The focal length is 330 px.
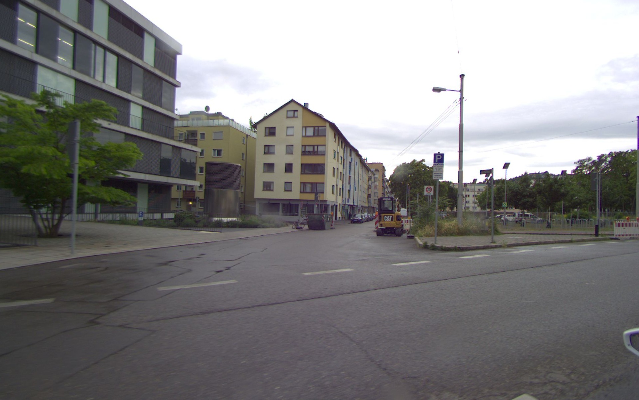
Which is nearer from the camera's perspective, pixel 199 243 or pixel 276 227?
pixel 199 243

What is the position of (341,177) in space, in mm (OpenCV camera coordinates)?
(3766, -4605, 63309)

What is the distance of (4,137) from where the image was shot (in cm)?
1103

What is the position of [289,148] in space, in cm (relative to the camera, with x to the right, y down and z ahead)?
(-513, -797, 5092)

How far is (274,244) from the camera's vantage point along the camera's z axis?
12.9 m

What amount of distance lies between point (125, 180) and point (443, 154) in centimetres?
2945

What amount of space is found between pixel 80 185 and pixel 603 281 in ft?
50.8

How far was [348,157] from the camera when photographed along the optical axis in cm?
6564

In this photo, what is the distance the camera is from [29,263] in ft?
25.1

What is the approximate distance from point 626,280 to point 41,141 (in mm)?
17592

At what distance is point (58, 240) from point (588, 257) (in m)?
17.4

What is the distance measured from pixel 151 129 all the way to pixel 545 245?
35.0 meters

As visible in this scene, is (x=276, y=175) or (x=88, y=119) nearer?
(x=88, y=119)

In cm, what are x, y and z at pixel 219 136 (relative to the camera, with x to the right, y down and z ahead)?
(-1682, -1034, 5378)

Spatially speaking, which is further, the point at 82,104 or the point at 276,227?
the point at 276,227

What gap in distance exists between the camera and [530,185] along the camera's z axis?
40767 millimetres

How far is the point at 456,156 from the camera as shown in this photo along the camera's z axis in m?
20.8

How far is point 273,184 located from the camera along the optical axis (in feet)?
168

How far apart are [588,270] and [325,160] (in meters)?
42.2

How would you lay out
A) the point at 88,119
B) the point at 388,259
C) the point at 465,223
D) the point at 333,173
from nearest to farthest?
the point at 388,259 → the point at 88,119 → the point at 465,223 → the point at 333,173

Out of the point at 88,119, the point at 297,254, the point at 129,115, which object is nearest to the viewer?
the point at 297,254

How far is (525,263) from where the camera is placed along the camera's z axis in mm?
8923

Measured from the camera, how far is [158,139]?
103 ft
